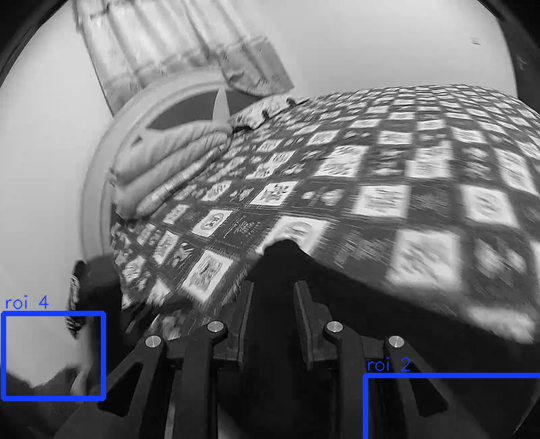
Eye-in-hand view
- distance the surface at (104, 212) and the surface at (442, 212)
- roughly 1.219 m
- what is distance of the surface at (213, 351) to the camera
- About 0.066 m from the camera.
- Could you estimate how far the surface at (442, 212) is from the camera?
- It's roughly 0.196 m from the lens.
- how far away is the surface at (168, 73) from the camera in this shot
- About 0.884 m.
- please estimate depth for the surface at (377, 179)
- The camera is 0.303 m from the surface at (377, 179).
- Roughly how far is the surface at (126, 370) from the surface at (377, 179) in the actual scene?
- Straight line: 0.366 m.
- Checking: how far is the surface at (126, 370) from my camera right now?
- Approximately 0.048 m.
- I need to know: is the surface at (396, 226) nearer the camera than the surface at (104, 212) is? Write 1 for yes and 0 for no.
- 1
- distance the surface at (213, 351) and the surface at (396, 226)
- Close to 0.237 m.
